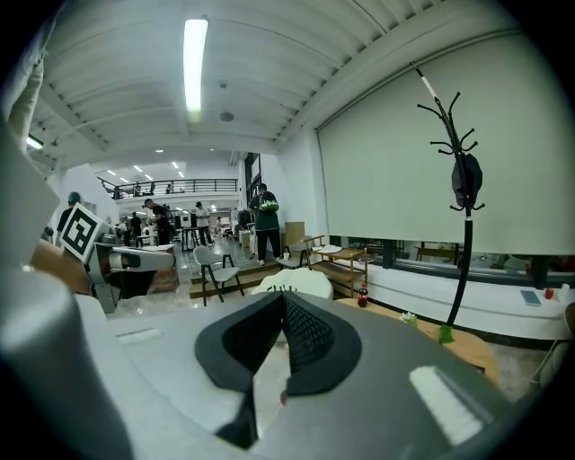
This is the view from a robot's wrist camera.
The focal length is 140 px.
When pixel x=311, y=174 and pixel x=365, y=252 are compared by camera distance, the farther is pixel x=311, y=174.
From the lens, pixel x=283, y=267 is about 208 centimetres away.
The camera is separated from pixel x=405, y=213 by 107 centimetres.
